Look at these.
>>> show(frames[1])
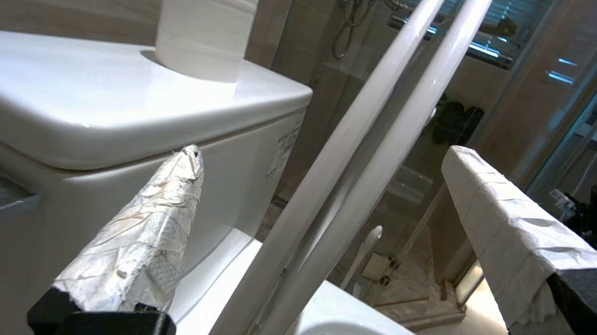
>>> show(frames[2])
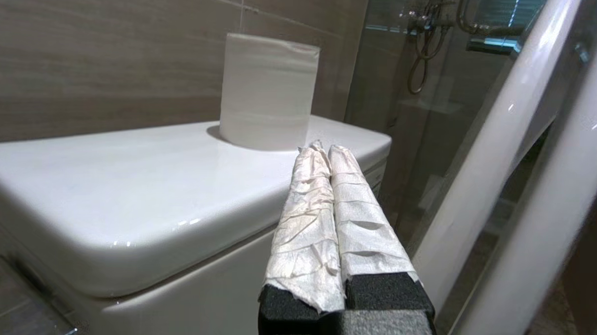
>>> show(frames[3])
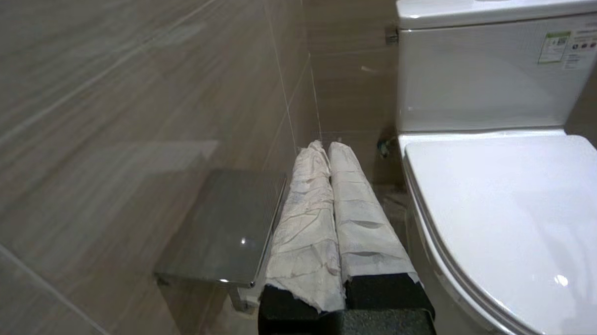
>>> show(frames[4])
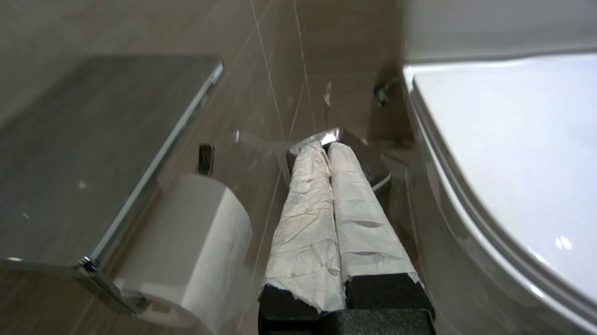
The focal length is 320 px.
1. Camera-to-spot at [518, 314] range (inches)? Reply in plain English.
About 14.6 inches from the camera.
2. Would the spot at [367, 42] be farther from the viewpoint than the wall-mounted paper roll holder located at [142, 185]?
Yes
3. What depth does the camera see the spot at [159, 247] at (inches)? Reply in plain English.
The depth is 8.2 inches.
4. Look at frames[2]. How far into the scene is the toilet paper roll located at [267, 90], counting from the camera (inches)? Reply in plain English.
Looks like 11.3 inches.
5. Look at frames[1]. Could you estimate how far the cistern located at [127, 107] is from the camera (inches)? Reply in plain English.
Roughly 7.7 inches from the viewpoint.
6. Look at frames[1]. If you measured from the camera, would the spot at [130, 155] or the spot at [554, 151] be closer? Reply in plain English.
The spot at [130, 155].
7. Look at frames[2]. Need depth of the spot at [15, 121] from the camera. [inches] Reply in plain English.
It's about 10.6 inches away.
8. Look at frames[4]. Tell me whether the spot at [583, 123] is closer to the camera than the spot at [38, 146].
No
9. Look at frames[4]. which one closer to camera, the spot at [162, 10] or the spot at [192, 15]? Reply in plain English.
The spot at [162, 10] is closer.
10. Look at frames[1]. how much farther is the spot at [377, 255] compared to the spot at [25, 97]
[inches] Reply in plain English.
27.9 inches, approximately.
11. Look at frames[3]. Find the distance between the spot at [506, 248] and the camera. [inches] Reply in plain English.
Roughly 21.3 inches.
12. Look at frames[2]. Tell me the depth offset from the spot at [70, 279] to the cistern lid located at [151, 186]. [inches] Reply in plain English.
About 1.9 inches further away.
